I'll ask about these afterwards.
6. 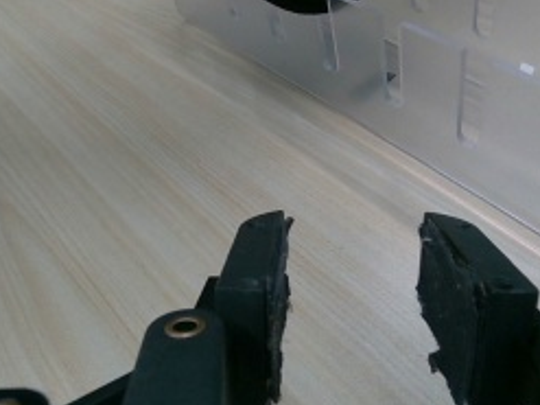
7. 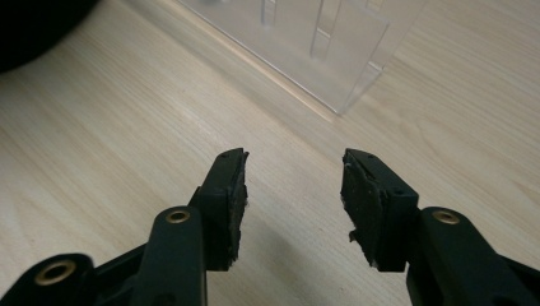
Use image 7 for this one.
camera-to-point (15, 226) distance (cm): 12
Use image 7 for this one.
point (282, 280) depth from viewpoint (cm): 13
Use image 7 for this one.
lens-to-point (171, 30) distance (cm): 20
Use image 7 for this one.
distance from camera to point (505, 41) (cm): 27
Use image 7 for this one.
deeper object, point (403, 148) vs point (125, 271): point (403, 148)
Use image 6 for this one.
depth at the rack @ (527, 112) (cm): 15
